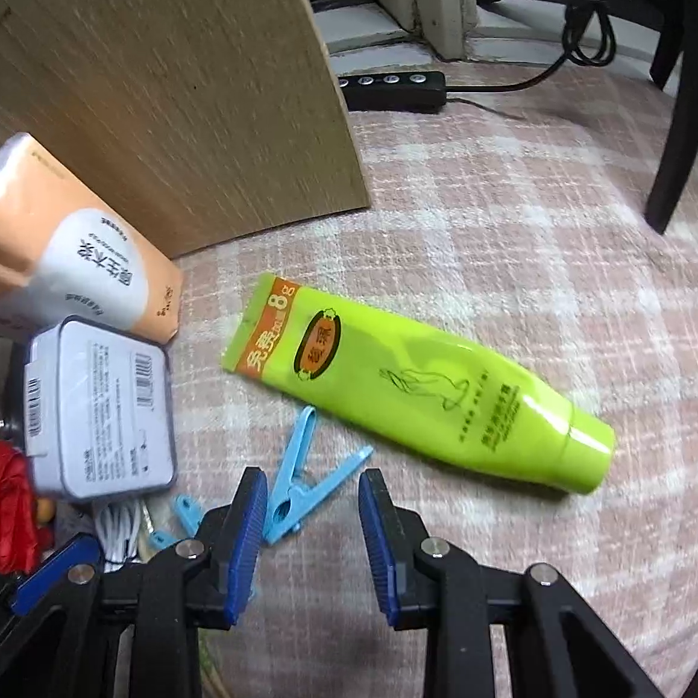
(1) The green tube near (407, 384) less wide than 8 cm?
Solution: Yes
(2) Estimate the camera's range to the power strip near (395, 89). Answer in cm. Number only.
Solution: 13.9
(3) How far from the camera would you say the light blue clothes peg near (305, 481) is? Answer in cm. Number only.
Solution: 14.0
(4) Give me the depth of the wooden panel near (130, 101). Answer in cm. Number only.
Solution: 8.5
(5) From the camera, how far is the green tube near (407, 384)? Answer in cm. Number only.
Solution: 12.4
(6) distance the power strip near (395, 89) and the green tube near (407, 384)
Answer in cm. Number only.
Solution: 15.0
